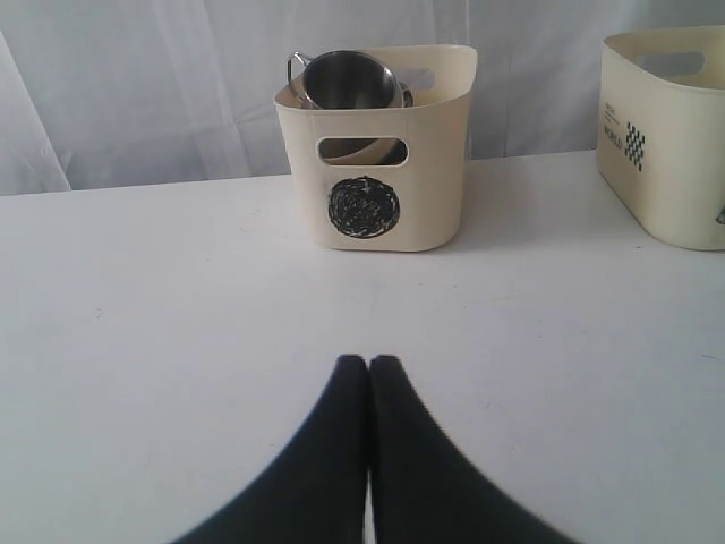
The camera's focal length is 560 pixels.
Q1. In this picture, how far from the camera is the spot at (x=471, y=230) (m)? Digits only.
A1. 0.553

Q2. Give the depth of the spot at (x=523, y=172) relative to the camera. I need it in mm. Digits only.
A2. 663

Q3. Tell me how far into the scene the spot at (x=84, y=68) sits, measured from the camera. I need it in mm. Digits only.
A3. 737

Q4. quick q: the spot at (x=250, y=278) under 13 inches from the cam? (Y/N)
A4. N

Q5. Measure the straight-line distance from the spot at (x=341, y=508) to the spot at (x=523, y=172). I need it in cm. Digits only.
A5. 64.0

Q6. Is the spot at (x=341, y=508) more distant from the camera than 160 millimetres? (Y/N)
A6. N

